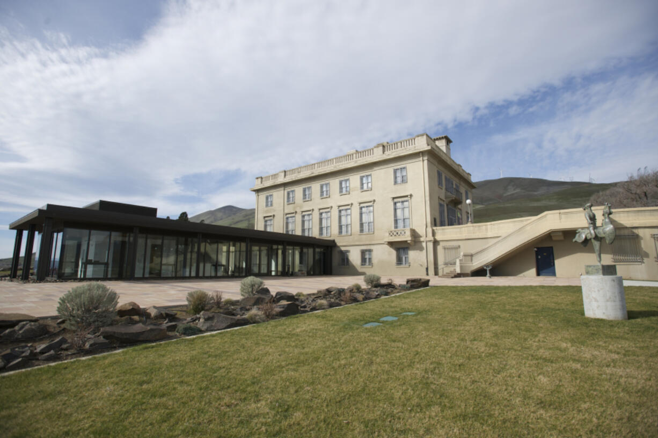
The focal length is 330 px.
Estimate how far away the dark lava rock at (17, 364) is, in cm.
456.2
